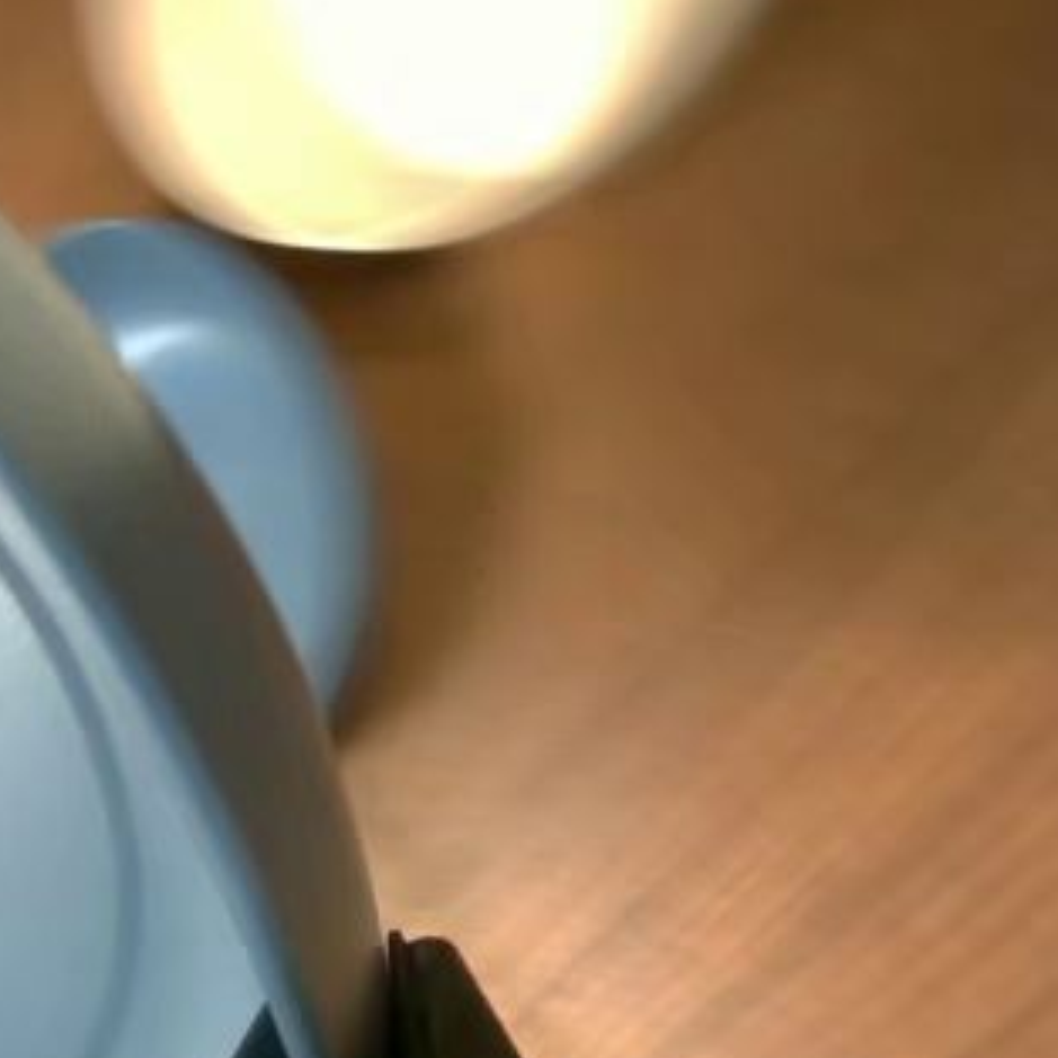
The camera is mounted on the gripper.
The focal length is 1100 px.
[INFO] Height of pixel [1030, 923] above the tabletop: 0.0 inches.
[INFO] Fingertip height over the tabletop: 8.2 inches.
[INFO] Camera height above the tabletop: 11.3 inches.
